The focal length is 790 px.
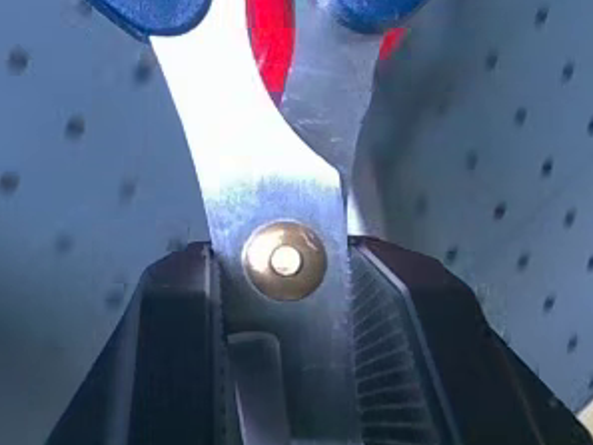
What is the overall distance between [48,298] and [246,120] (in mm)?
155

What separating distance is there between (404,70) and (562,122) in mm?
72

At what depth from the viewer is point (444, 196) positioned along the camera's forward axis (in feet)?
0.912

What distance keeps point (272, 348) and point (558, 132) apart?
223 millimetres

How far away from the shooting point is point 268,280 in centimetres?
9.6

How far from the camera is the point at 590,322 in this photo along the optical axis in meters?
0.331

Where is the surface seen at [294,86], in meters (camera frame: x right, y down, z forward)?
(0.000, -0.016, 0.096)

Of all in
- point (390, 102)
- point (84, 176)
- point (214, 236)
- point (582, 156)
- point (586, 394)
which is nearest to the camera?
point (214, 236)

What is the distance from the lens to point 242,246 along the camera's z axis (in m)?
0.096

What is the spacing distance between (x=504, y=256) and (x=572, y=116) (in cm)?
5.6

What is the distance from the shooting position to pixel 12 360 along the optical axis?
0.759 ft

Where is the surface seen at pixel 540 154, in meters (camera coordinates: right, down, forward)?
(0.087, -0.025, 0.291)

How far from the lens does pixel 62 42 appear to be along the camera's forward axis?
20.7 cm

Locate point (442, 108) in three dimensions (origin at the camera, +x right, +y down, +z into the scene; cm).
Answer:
(4.8, -3.8, 26.6)

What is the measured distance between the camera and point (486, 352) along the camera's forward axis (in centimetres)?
7.5

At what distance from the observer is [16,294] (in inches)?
8.87

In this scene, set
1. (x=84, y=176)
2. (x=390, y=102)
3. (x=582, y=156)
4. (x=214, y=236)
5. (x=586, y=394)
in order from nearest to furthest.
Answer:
1. (x=214, y=236)
2. (x=84, y=176)
3. (x=390, y=102)
4. (x=582, y=156)
5. (x=586, y=394)

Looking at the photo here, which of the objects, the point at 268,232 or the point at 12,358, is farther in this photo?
the point at 12,358

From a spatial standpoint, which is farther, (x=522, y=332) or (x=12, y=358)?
(x=522, y=332)

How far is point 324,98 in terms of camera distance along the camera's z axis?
3.81 inches

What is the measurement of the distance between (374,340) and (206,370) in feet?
0.079

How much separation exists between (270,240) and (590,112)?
23.2 centimetres

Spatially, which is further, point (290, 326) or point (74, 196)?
point (74, 196)
